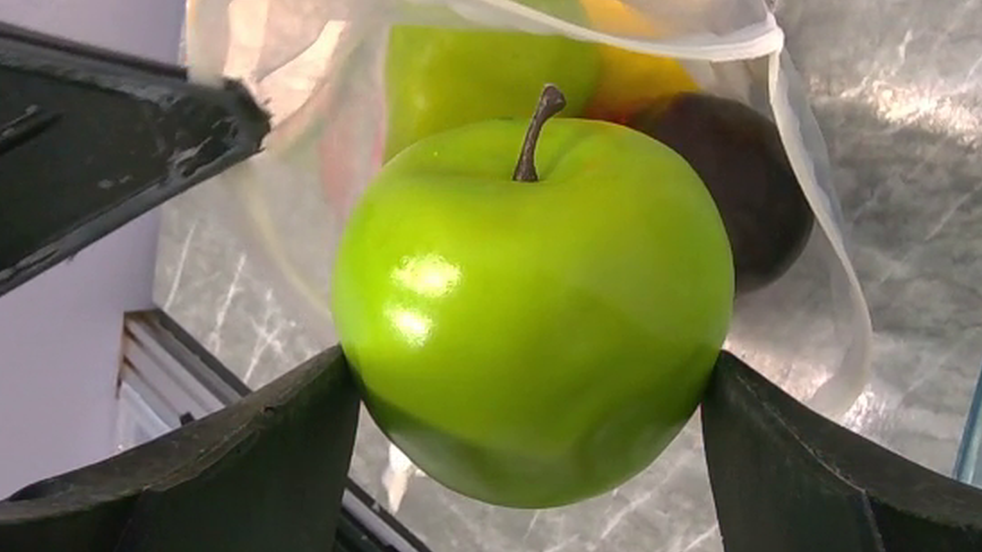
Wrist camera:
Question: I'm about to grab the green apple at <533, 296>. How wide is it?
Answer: 7.1 centimeters

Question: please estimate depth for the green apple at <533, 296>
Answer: 11.0 centimeters

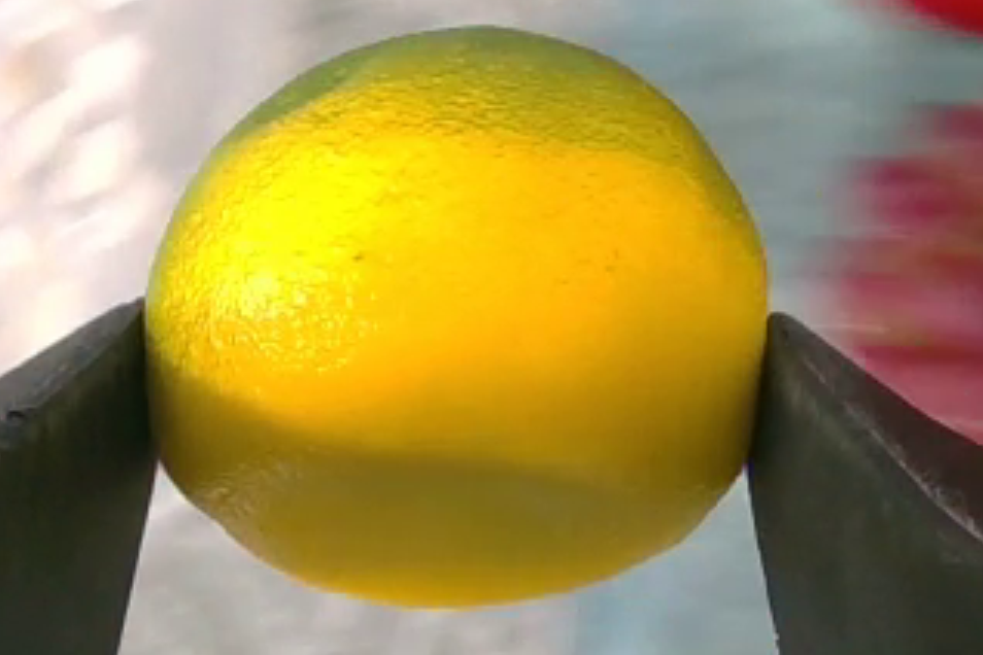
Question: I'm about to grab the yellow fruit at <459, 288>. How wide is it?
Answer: 6.7 centimeters

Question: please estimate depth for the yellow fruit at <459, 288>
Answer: 11.8 centimeters

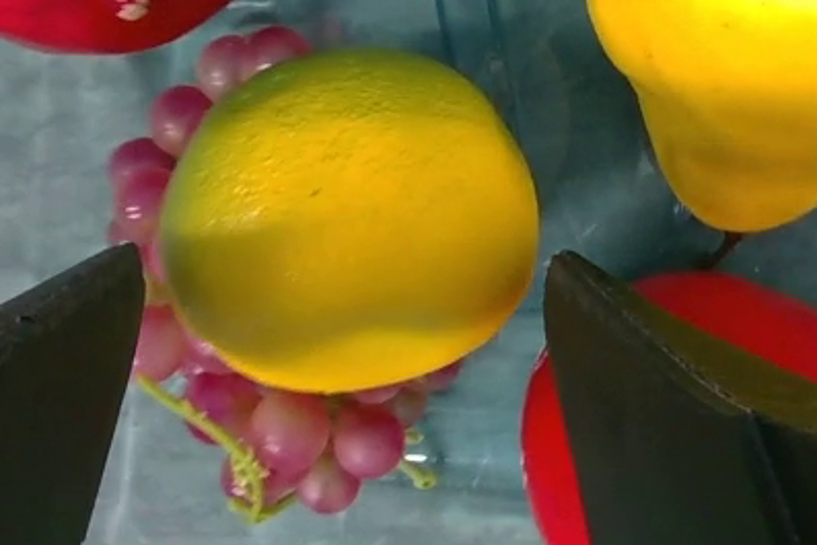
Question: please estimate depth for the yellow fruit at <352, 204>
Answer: 13.6 centimeters

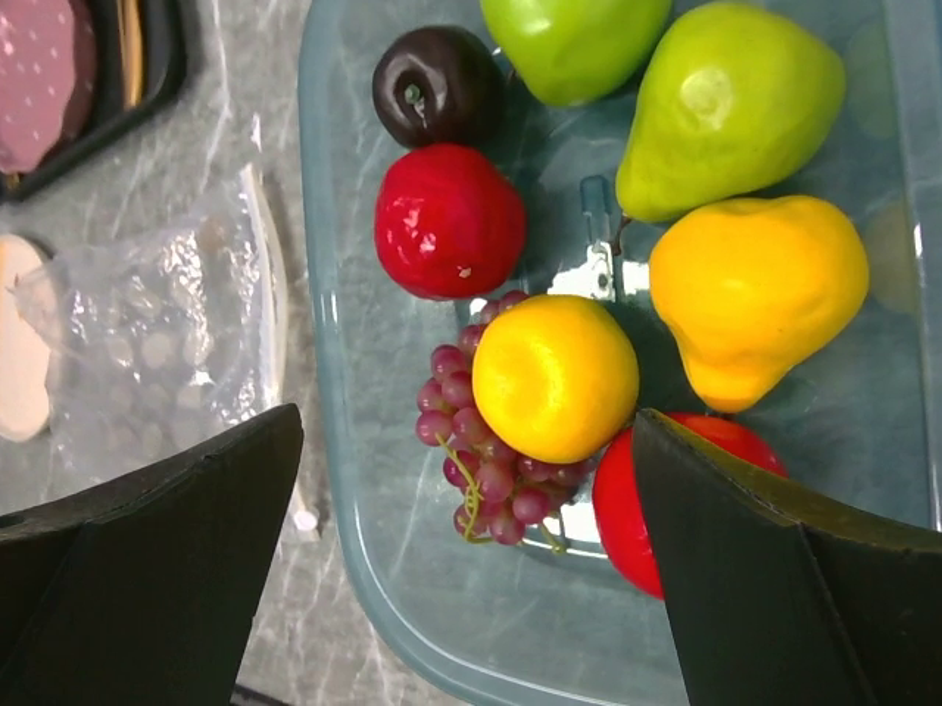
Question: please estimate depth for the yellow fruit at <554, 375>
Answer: 23.4 centimeters

